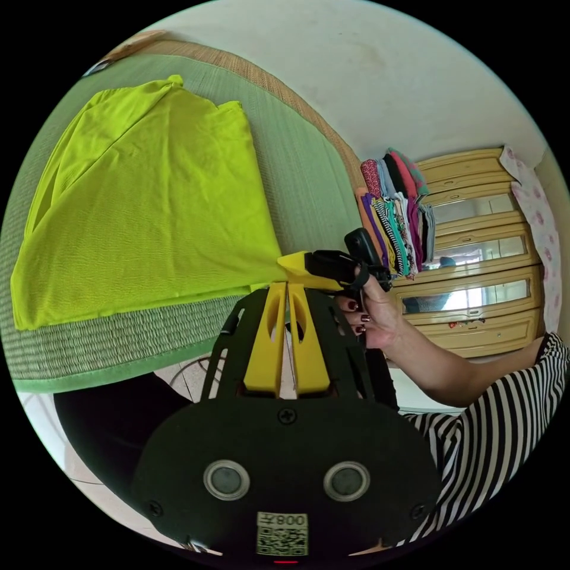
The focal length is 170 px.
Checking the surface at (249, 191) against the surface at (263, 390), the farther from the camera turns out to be the surface at (249, 191).
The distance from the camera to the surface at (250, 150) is 0.237 m.
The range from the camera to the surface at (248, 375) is 0.066 m.
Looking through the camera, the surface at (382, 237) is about 0.877 m away.
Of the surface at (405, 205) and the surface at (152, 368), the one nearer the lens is the surface at (152, 368).
